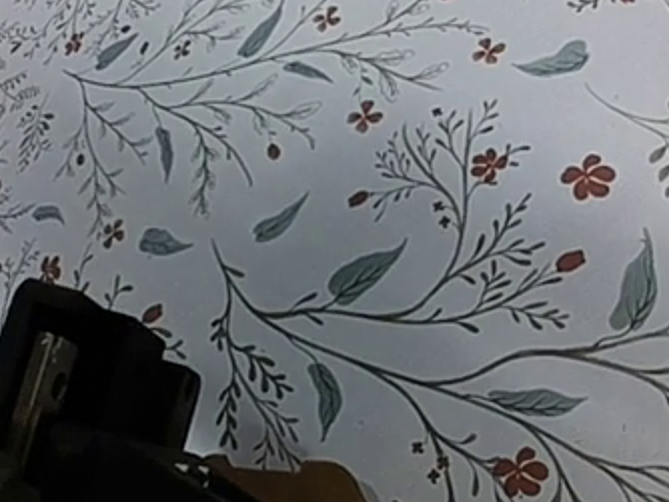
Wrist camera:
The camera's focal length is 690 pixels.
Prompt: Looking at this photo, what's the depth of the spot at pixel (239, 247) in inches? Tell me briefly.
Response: Approximately 10.7 in.

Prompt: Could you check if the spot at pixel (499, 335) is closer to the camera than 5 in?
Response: No

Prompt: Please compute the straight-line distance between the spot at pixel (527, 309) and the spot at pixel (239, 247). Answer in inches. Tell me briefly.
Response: Close to 4.7 in.

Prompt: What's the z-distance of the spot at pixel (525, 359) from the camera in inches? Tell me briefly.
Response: Roughly 7.9 in from the viewpoint.

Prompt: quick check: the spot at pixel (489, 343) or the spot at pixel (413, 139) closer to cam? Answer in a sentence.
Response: The spot at pixel (489, 343) is in front.

